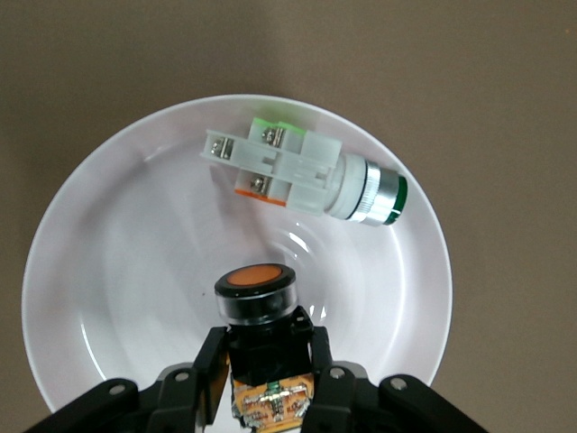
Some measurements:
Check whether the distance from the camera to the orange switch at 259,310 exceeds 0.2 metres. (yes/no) no
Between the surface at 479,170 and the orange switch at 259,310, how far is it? A straight line from the orange switch at 259,310 to the surface at 479,170 would be 0.13 metres long.
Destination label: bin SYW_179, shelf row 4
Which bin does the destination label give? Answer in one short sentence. The label gives bin SYW_179.
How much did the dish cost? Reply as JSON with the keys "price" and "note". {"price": null, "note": "The photo can't show what the dish cost."}
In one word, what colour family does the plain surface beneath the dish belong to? Brown
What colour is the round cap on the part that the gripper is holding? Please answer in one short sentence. The round cap is orange.
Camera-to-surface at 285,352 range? From where the picture was taken, the surface at 285,352 is about 0.14 metres away.
